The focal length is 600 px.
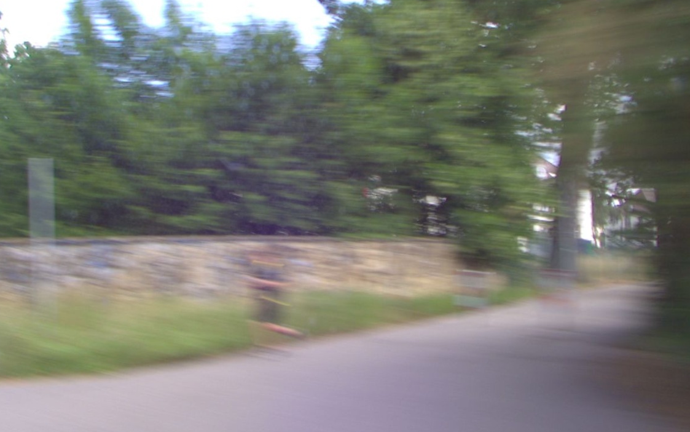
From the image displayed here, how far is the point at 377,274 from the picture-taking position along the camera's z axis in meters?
15.6

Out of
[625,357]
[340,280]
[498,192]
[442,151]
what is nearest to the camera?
[625,357]

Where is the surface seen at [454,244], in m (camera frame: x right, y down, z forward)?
(3.06, 0.79, 17.41)

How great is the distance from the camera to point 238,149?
46.0 ft

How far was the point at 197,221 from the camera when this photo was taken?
1367 cm

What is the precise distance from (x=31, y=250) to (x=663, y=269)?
38.9ft

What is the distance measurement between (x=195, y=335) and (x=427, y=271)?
883 cm

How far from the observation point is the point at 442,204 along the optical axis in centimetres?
1772

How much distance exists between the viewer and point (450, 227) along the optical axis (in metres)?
19.8

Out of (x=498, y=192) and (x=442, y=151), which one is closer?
(x=498, y=192)

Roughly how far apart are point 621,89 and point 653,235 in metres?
6.47

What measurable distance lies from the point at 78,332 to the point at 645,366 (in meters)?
7.55

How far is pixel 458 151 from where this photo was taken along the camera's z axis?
17.4 meters

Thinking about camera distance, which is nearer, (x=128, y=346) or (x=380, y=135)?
(x=128, y=346)

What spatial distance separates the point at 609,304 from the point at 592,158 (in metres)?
10.4

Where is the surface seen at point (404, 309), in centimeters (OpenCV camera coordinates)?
(121, 188, 1254)

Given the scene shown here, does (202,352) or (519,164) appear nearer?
(202,352)

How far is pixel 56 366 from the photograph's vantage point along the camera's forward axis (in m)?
7.40

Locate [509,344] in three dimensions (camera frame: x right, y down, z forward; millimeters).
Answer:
(2374, 1798, 8916)

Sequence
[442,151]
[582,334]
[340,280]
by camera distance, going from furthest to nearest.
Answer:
[442,151] > [340,280] > [582,334]

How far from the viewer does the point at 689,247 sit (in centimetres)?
888

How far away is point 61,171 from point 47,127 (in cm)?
151

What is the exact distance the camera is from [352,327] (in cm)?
1094
